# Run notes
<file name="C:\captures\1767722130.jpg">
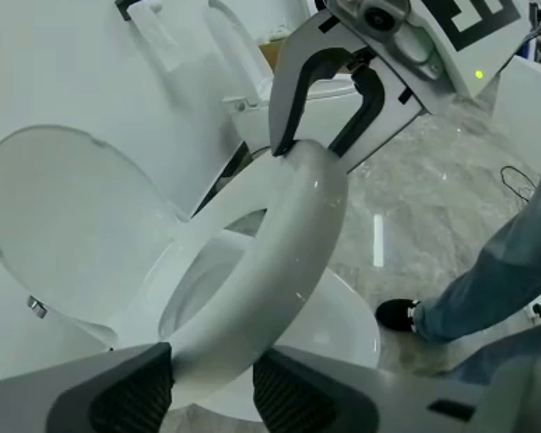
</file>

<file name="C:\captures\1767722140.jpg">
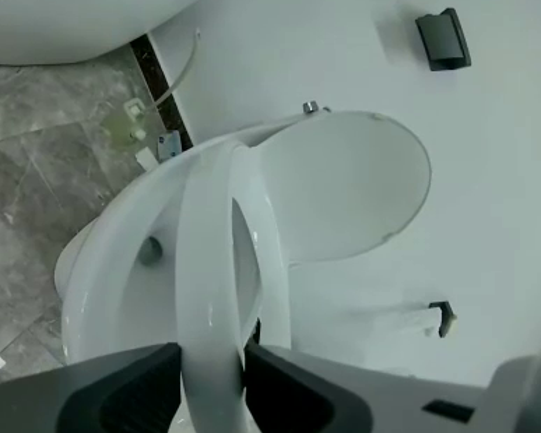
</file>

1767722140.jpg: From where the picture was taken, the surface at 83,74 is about 44.9 cm away.
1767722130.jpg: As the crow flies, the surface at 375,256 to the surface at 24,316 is 126.0 cm.
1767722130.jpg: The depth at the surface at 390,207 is 99.3 cm.
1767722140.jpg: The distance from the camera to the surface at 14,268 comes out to 22.1 cm.
